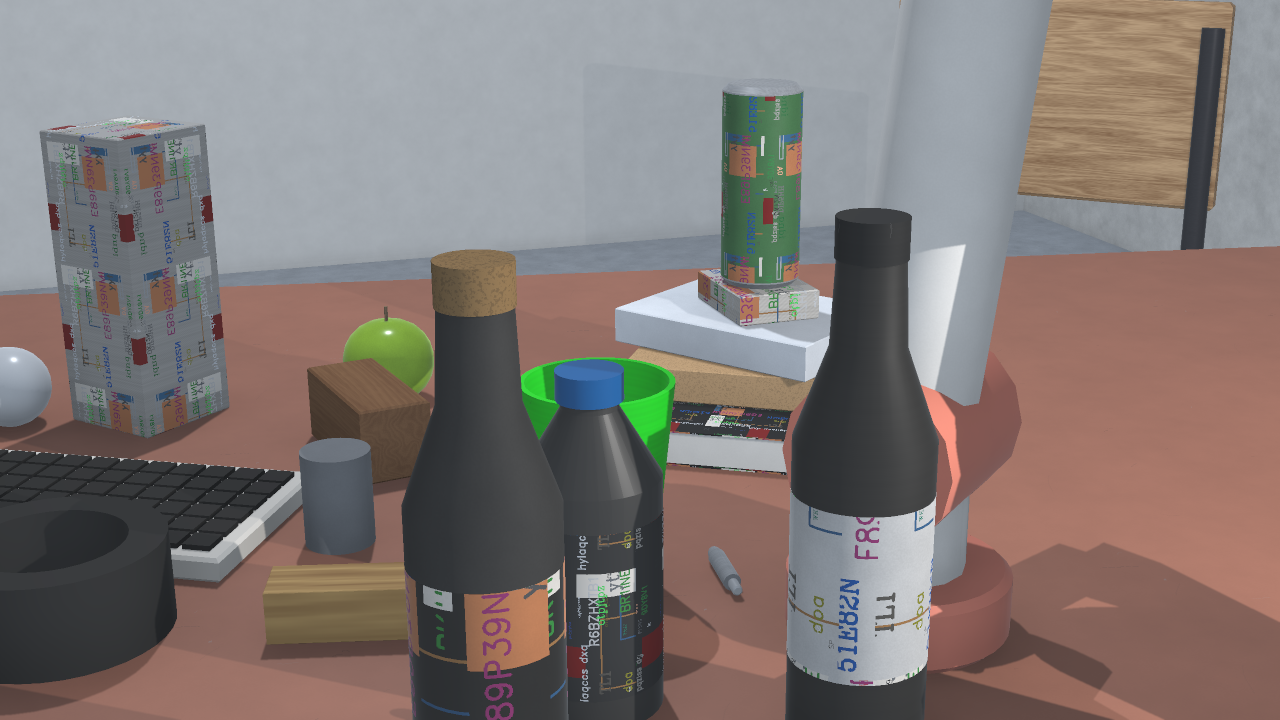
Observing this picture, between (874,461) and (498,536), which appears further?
(874,461)

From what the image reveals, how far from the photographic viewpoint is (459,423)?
0.571m

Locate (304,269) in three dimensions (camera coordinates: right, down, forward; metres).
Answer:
(-0.875, -0.236, 4.191)

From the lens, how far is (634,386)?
0.845 metres

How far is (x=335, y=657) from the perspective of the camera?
2.535 ft

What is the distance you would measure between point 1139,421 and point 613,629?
1.746ft

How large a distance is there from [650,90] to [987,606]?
371.4cm

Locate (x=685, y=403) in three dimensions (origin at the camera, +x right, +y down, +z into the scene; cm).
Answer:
(3.0, 2.9, 105.7)

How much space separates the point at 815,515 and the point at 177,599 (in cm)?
36.7

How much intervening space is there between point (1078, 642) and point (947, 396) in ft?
0.494

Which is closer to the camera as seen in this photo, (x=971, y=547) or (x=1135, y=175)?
(x=971, y=547)

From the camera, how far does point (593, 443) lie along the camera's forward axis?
2.225 feet

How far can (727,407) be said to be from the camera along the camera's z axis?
3.440 ft

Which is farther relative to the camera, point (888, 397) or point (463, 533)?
point (888, 397)

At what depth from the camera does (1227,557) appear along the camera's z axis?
2.874 feet

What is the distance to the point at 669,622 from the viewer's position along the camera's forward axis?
0.806 m

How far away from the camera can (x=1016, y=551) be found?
2.904 ft
